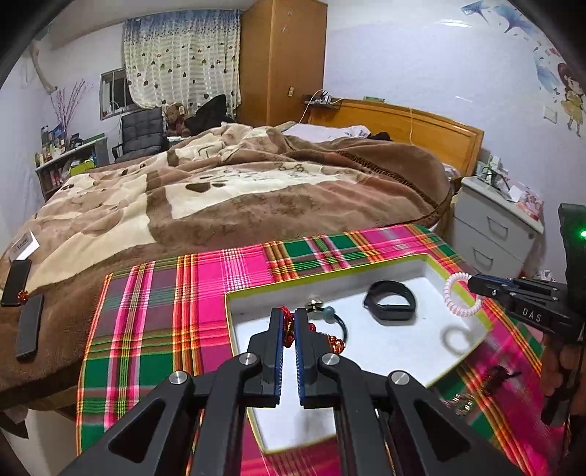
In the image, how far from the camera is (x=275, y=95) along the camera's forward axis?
152.6 cm

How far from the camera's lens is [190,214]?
0.52 m

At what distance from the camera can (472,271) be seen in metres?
0.31

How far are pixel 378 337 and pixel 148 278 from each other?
293 millimetres

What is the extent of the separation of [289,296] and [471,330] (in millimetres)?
243

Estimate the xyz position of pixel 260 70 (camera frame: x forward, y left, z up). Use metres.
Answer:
(1.452, 0.260, 1.620)

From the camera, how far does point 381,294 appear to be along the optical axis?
261 millimetres

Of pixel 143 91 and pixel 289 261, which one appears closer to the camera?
pixel 289 261

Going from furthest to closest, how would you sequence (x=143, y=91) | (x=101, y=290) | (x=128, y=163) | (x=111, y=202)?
(x=143, y=91)
(x=128, y=163)
(x=111, y=202)
(x=101, y=290)

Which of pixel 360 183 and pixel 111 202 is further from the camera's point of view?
pixel 360 183

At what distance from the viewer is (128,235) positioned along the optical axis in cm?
42.6

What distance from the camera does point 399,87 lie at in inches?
42.05

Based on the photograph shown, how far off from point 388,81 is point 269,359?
1772 mm

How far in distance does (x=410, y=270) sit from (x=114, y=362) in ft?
1.26

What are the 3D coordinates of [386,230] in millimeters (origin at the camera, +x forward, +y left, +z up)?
(397, -182, 48)

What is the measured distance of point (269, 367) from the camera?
71mm

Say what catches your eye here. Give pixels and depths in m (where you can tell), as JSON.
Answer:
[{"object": "black wristband", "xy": [390, 300]}, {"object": "red knotted cord bracelet", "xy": [289, 329]}, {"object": "brown blanket", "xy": [227, 182], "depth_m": 0.660}, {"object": "plaid cloth", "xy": [219, 278], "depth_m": 0.273}, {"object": "green bead", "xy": [327, 311], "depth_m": 0.226}, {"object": "pink spiral hair tie", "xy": [462, 294]}]

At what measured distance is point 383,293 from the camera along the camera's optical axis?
0.26 meters
